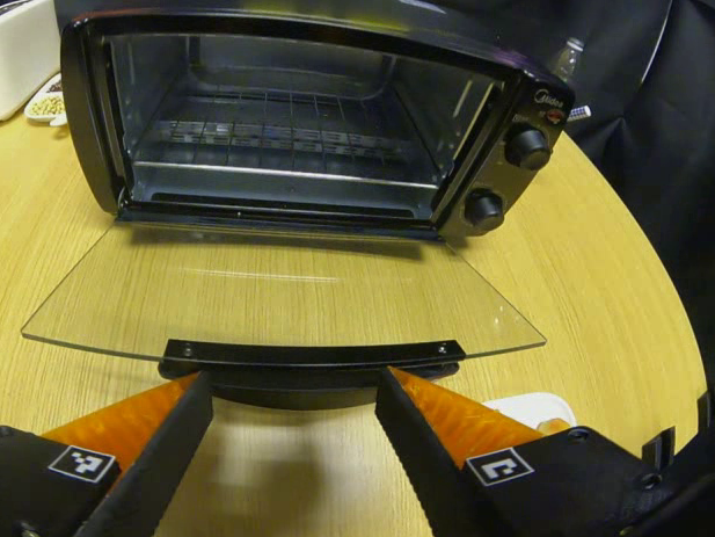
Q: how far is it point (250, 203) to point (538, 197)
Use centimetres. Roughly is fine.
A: 34 cm.
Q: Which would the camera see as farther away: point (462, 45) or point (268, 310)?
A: Point (268, 310).
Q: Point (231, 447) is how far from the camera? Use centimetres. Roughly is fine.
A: 19 cm.
